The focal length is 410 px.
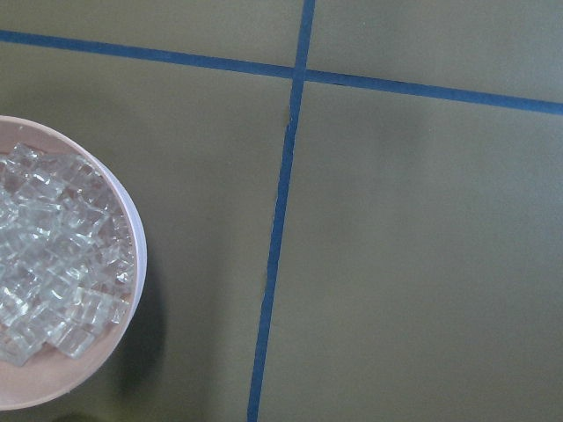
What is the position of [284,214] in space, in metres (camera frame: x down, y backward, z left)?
(0.005, -0.367, -0.002)

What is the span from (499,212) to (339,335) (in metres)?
0.181

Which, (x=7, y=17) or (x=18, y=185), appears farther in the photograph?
(x=7, y=17)

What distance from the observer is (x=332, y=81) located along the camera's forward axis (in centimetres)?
36.2

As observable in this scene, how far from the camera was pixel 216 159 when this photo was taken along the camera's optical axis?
1.202 feet

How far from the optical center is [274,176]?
0.366m

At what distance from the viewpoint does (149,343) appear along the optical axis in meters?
0.372

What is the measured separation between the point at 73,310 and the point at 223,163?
0.170m

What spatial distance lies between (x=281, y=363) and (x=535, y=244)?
252 millimetres

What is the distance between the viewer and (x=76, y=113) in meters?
0.367

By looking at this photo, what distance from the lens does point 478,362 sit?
14.52 inches

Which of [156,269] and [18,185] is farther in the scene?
[156,269]

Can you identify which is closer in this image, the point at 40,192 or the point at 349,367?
the point at 40,192

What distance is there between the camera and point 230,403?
37.3cm

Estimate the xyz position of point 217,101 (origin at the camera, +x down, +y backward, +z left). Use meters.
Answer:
(-0.097, -0.365, 0.058)

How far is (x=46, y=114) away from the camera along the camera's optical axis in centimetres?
36.7

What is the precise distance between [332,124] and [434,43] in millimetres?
114

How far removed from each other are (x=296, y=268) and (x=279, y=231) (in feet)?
0.121

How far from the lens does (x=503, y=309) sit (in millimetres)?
367

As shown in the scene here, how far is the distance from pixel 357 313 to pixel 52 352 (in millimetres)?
254

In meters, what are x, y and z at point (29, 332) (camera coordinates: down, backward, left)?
(0.096, -0.314, 0.196)
